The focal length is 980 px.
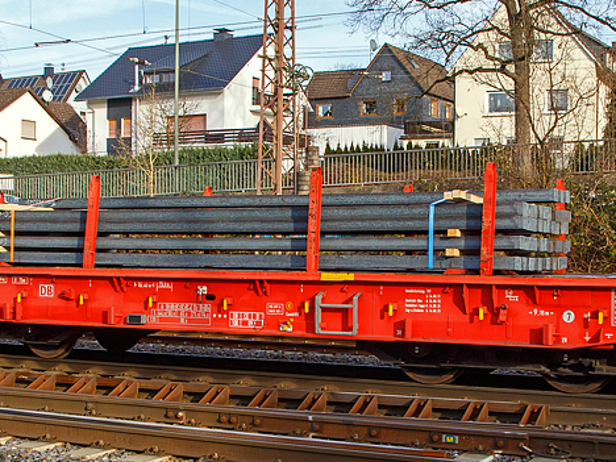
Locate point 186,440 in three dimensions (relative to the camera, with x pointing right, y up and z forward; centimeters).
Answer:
(-98, -170, 793)

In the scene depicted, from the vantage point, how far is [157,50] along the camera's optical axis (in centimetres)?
6486

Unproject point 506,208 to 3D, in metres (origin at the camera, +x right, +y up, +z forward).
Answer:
(1.90, 0.21, 9.37)

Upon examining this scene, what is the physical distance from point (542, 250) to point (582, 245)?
11.1 metres

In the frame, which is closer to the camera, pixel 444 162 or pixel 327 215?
pixel 327 215

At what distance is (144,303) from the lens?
36.2 feet

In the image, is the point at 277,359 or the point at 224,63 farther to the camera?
the point at 224,63

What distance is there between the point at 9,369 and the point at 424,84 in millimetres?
22864

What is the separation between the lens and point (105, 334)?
41.9 feet

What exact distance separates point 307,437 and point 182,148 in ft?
123

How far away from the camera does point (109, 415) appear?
930cm

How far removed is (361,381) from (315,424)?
2032mm

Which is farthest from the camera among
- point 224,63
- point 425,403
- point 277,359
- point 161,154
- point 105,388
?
point 224,63

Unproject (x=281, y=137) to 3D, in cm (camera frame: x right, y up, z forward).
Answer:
(-50, 177, 1902)

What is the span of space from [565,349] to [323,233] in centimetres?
268

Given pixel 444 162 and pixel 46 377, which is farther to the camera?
pixel 444 162

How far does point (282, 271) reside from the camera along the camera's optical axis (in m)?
10.1

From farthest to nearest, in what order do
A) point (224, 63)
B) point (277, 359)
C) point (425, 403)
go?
point (224, 63) > point (277, 359) > point (425, 403)

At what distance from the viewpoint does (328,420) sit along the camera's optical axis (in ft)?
27.3

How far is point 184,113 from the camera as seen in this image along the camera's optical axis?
57329mm

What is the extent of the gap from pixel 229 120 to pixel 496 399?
50854 millimetres

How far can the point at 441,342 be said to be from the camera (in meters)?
9.95

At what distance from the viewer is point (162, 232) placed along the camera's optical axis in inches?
432
